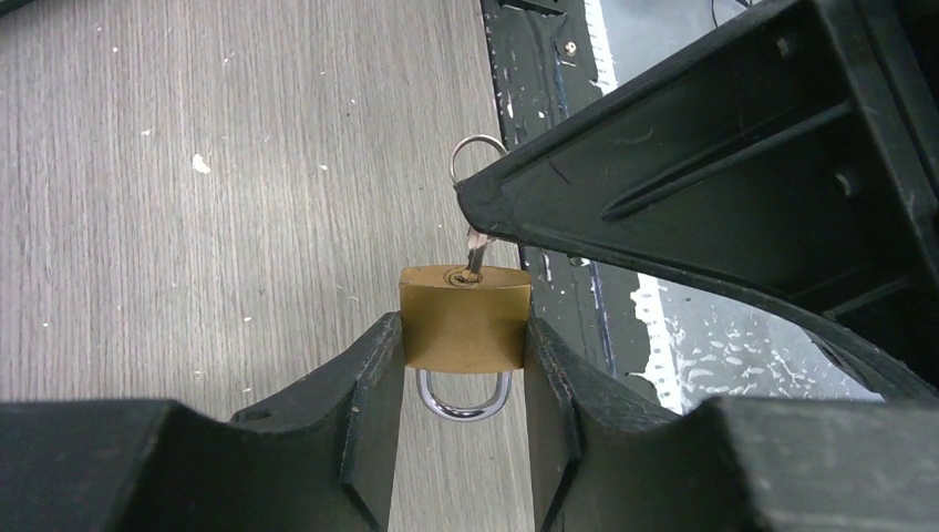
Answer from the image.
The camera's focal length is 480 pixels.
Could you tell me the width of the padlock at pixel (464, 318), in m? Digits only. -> 0.04
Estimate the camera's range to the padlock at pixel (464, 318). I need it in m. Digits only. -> 0.13
